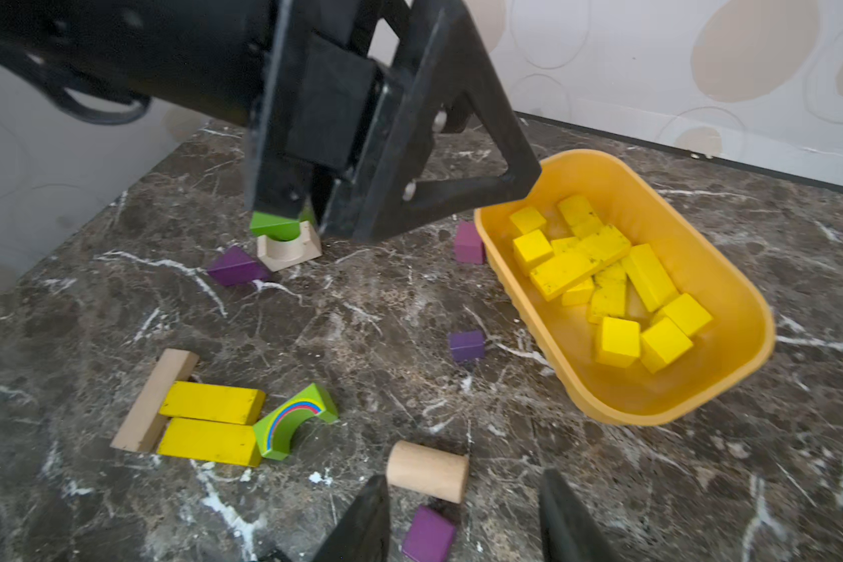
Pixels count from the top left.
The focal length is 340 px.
<question>Does a tool sliding straight from the green arch to the wooden cylinder seen at (427, 469) move toward the image's left edge?</question>
<answer>no</answer>
<question>A horizontal scan of the image sees the wooden cylinder seen at (427, 469) before the green arch. At which edge, right or left, does the scan finish?</question>
<answer>left</answer>
<question>Suppose the picture is drawn on a screen starting at its bottom row. Which shows up first, the purple cube seen at (430, 537) or the green arch?</question>
<answer>the purple cube</answer>
<question>If y coordinates were measured upward from the bottom edge of the photo, which of the purple cube seen at (430, 537) or the green arch would have the larger y?</question>
<answer>the green arch</answer>
